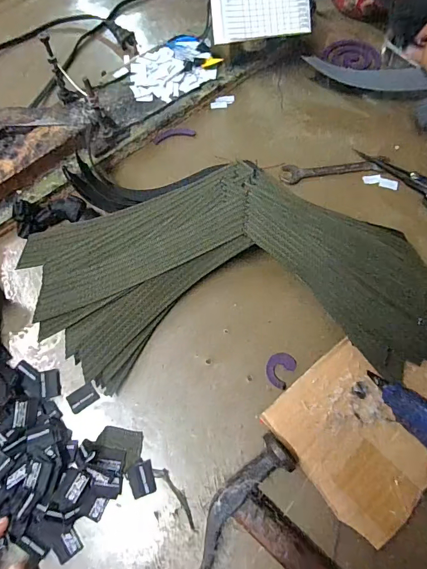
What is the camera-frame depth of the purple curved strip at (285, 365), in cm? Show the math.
Edge pixels: (289, 354), (273, 386)
Actual size across the line of sight ≈ 3.3 cm
Size in pixels = sqrt((289 - 273)^2 + (386 - 354)^2) = 36 px
Focal length ≈ 360 px
Distance = focal length * actual size / size in pixels = 360 * 3.3 / 36 = 33.0 cm
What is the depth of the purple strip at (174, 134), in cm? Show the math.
Edge pixels: (153, 140), (195, 132)
Actual size across the line of sight ≈ 5.2 cm
Size in pixels = sqrt((195 - 153)^2 + (140 - 132)^2) = 43 px
Distance = focal length * actual size / size in pixels = 360 * 5.2 / 43 = 43.5 cm
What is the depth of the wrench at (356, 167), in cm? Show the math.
Edge pixels: (279, 177), (381, 168)
Actual size across the line of sight ≈ 11.6 cm
Size in pixels = sqrt((381 - 279)^2 + (177 - 168)^2) = 102 px
Distance = focal length * actual size / size in pixels = 360 * 11.6 / 102 = 40.9 cm
